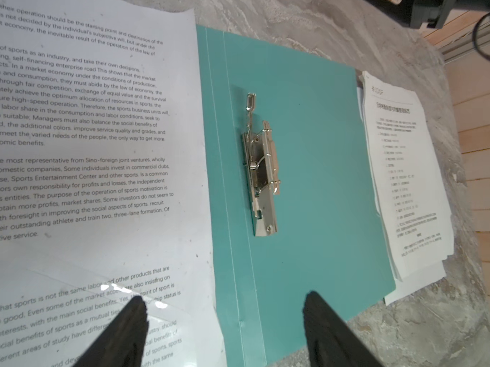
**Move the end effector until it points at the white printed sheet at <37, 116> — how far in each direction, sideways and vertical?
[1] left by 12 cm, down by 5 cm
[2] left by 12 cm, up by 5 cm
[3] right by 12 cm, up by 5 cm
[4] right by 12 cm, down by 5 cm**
2

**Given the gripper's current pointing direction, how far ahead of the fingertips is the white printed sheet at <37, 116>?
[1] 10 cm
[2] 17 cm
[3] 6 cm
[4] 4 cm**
1

